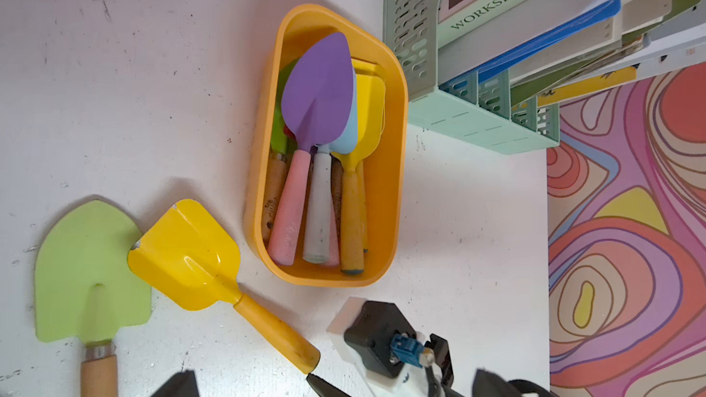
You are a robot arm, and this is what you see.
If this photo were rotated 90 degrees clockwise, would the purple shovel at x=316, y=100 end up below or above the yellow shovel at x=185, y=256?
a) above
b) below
b)
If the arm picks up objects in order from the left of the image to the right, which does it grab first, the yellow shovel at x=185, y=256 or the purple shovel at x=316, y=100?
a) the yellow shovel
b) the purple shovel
a)
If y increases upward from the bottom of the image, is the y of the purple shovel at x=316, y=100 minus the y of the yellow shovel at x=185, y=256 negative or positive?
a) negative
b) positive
b)
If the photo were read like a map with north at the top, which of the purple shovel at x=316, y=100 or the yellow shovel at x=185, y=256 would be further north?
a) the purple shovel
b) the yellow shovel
a)
